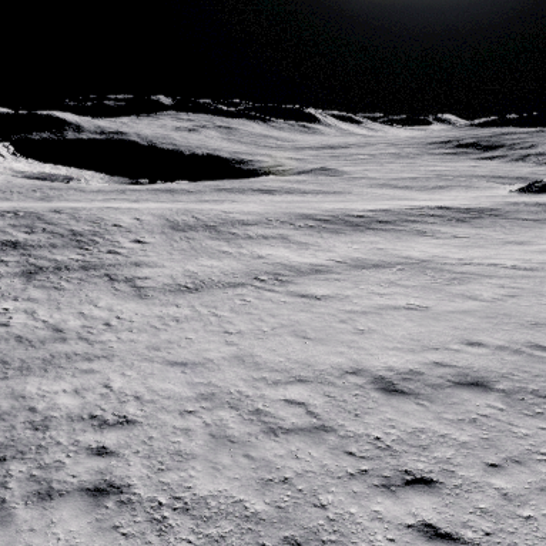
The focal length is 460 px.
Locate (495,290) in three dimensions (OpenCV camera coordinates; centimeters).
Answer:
(875, 66, 1895)

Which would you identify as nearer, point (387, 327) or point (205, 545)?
point (205, 545)

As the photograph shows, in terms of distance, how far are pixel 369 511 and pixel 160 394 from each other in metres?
5.72

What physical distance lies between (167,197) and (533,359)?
6355 centimetres

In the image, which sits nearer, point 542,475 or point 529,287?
point 542,475

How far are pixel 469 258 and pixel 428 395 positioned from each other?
17.7 metres

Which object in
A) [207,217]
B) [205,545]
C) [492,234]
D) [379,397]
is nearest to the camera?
[205,545]

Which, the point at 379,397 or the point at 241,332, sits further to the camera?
the point at 241,332

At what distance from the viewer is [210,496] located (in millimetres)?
7396

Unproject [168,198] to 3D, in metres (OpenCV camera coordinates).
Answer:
(-15.94, -11.21, 67.54)

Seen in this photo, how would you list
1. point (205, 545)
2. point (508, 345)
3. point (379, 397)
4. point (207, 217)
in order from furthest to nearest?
point (207, 217), point (508, 345), point (379, 397), point (205, 545)

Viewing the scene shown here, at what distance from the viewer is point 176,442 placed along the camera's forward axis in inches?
351

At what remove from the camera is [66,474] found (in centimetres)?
804

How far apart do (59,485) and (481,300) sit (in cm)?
1521

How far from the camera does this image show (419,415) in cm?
962

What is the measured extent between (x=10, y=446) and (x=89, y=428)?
4.98 ft

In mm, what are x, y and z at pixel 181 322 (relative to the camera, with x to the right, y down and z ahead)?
(-3337, 1788, 16243)

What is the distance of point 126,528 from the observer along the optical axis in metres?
6.77

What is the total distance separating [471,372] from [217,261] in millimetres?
16673

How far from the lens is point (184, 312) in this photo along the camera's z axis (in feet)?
56.8

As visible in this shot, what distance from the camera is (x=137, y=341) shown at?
14492 millimetres

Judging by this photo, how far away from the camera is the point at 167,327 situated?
15821mm

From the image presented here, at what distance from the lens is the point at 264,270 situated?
24.0 meters
